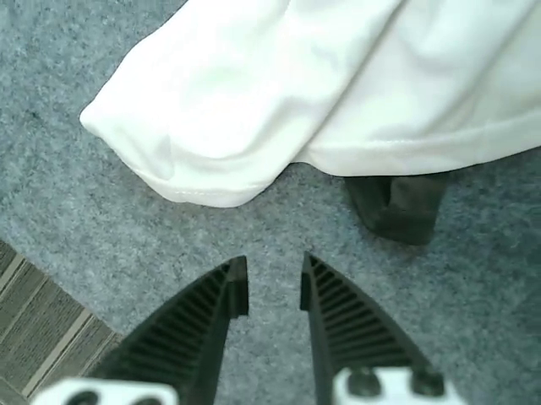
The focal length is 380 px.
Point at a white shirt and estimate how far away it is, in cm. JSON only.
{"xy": [279, 93], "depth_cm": 16.1}
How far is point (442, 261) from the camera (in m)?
0.198
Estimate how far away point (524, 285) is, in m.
0.192
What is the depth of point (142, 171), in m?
0.191
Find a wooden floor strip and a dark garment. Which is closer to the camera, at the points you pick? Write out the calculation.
Wooden floor strip: pixel (39, 338), depth ≈ 99.7 cm
Dark garment: pixel (398, 207), depth ≈ 18.6 cm
Comparison: 18.6 < 99.7
Closer to the camera: dark garment
